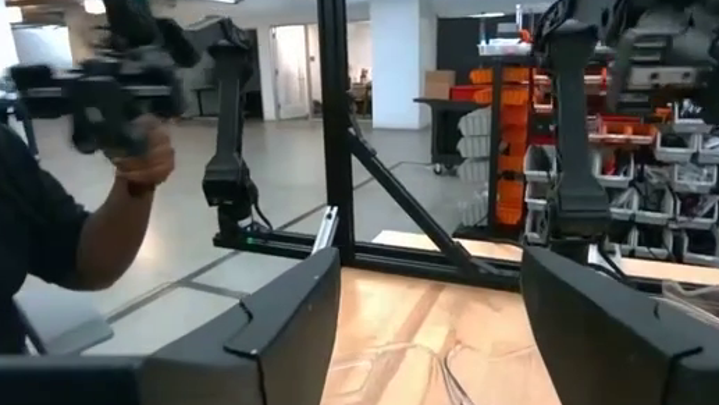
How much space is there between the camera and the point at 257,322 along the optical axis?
70 millimetres

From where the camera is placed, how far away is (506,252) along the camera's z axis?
787 millimetres

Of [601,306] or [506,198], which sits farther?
[506,198]

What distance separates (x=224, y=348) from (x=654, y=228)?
2.560m

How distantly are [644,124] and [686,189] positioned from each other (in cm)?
39.9

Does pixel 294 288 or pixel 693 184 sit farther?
pixel 693 184

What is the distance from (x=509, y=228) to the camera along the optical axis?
2.728 metres

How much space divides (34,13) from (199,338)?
22.341ft

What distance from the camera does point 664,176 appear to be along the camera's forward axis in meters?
2.180

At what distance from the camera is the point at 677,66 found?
273 millimetres

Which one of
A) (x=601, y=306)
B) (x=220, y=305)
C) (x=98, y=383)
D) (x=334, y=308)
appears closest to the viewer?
(x=98, y=383)

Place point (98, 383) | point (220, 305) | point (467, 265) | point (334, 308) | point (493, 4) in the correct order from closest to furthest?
point (98, 383), point (334, 308), point (467, 265), point (220, 305), point (493, 4)

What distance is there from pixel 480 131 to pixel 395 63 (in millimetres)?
3062

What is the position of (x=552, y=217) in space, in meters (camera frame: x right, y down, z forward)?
(0.272, 0.021, 0.617)

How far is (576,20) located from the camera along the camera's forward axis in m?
0.542

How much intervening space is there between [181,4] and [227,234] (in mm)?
5790

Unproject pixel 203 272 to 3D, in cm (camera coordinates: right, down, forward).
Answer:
(-101.2, 45.2, 301.4)

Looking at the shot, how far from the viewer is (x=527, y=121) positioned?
2442 millimetres

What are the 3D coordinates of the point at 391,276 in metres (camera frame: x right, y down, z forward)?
(0.055, 0.125, 0.768)

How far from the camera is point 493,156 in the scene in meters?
2.720

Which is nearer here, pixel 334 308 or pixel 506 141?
pixel 334 308

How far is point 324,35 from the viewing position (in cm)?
69.0

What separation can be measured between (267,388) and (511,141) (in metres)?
2.751
